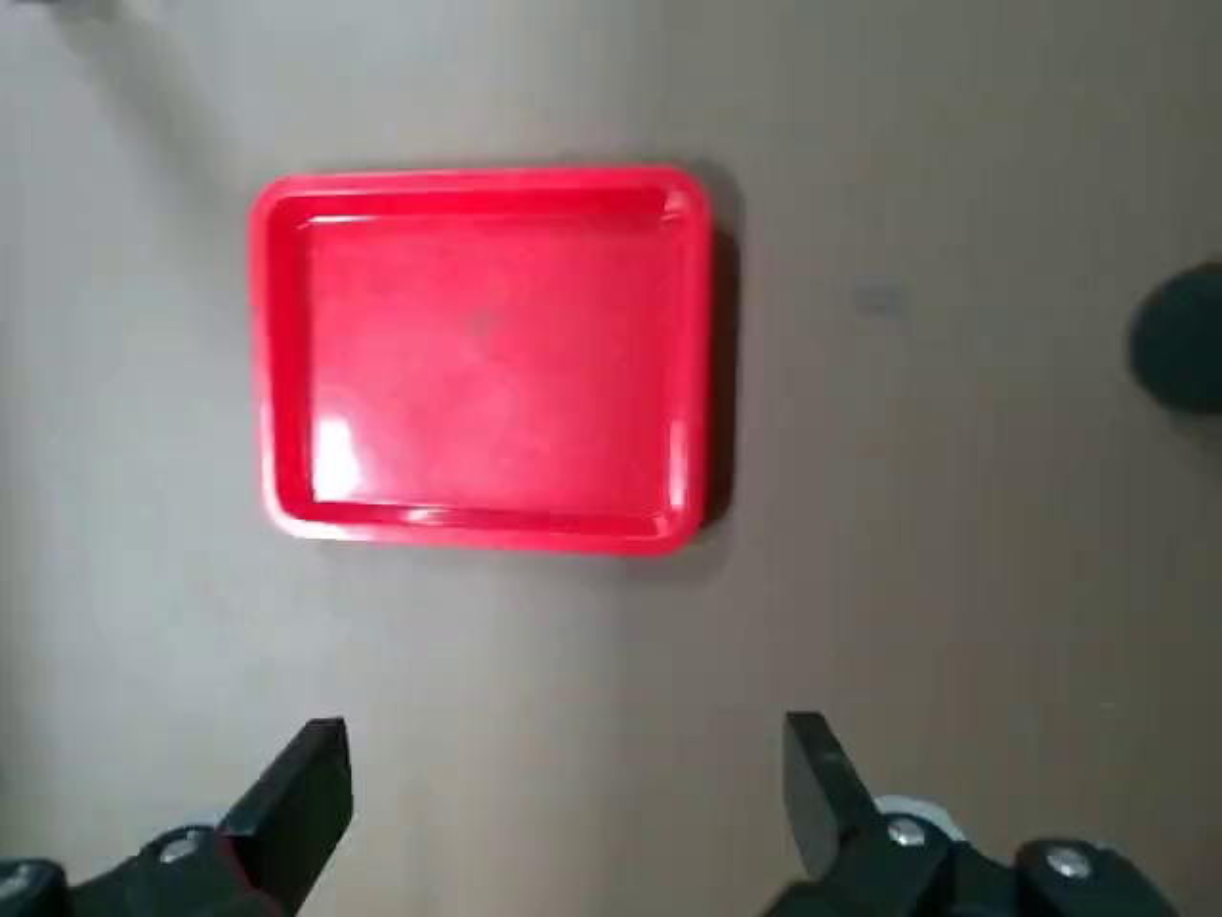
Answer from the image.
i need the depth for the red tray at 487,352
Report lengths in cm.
approx. 54.8cm
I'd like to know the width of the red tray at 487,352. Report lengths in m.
approx. 0.353m
